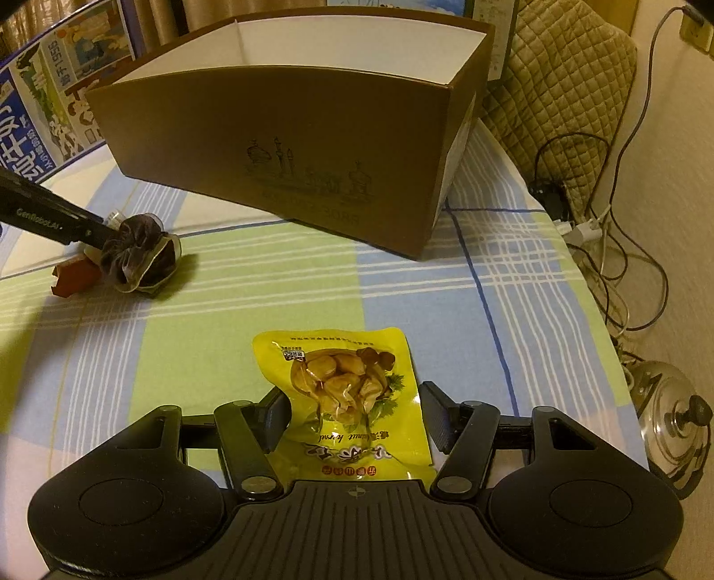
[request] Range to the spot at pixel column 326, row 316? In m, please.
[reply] Around 0.197 meters
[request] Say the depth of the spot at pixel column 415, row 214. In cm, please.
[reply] Around 18.2 centimeters
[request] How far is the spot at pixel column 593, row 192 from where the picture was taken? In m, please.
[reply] Around 0.637 meters
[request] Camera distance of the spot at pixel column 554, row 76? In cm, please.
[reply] Around 43.4 centimeters
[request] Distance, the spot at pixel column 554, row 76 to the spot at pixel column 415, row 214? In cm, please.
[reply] Around 57.6 centimeters
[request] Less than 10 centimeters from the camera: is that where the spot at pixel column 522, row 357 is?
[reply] Nope
